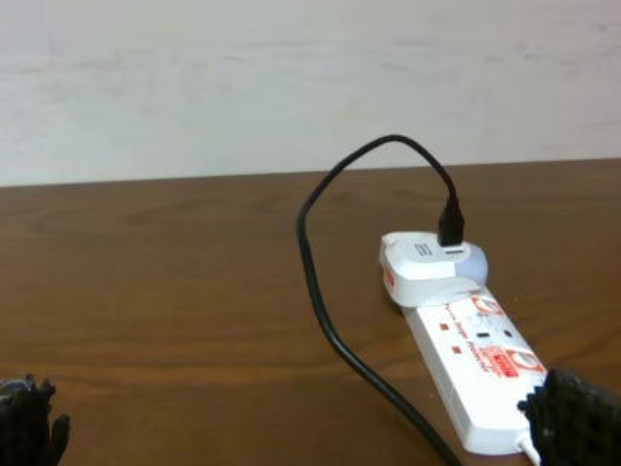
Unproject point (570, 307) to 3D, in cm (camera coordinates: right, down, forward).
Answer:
(20.1, 5.8, 38.8)

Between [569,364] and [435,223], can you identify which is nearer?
[569,364]

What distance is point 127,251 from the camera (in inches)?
17.76

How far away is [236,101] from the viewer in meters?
0.57

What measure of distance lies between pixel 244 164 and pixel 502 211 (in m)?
0.30

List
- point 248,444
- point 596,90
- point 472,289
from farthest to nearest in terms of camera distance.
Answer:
point 596,90, point 472,289, point 248,444

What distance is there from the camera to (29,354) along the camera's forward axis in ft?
1.09

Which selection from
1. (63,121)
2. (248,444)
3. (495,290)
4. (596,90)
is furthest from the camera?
(596,90)

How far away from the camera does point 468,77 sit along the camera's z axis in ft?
1.93

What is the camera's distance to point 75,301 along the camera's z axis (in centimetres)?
38.6

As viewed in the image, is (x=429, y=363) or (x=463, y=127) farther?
(x=463, y=127)

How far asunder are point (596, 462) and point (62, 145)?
23.90 inches

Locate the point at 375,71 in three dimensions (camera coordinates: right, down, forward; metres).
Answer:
(0.073, -0.186, 0.571)

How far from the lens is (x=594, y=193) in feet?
1.86

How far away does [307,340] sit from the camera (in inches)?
13.78

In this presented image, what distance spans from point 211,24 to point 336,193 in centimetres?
22.8

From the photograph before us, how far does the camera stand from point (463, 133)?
2.036 feet

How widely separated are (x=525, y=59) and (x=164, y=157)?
1.447ft

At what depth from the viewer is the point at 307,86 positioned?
0.57 m

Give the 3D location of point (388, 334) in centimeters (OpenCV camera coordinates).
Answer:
(5.6, 7.3, 35.5)

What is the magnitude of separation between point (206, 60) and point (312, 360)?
36.8 cm

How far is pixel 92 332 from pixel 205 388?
10.8 cm

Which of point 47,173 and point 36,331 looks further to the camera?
point 47,173
